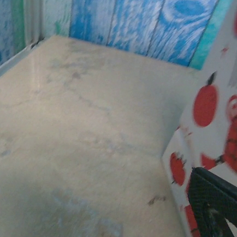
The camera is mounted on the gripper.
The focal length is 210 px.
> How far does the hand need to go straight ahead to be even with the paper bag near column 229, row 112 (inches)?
1.9in more.
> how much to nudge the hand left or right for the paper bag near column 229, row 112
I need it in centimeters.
Best guess: 8.7cm to the right.
